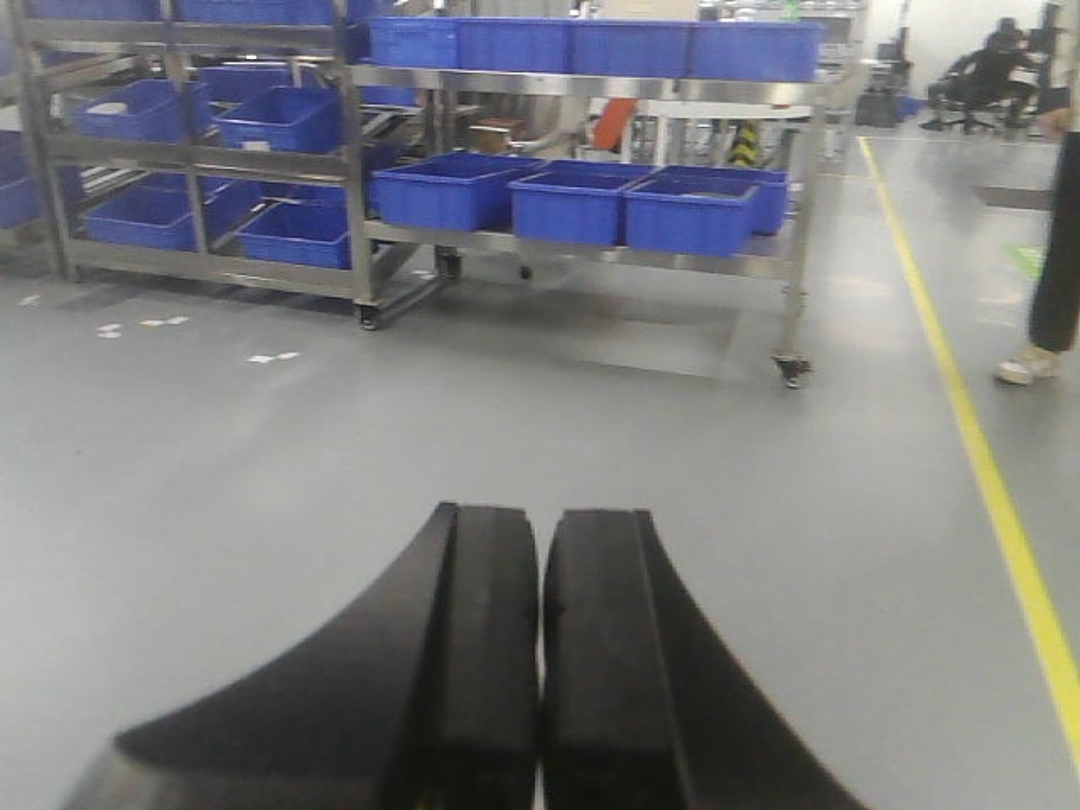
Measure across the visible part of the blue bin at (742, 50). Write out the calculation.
Physical size ~ 32.9 cm
Opposite edges: (693, 49), (817, 52)
Apparent size = sqrt((817 - 693)**2 + (52 - 49)**2) = 124 px
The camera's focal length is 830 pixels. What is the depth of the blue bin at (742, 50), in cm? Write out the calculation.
Distance = focal length * physical size / apparent size = 830 * 32.9 / 124 = 220.2 cm
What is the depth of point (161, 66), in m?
3.38
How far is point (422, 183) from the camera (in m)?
2.61
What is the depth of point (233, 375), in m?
2.52
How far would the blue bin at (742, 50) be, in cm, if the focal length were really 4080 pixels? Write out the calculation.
Distance = focal length * physical size / apparent size = 4080 * 32.9 / 124 = 1082.5 cm
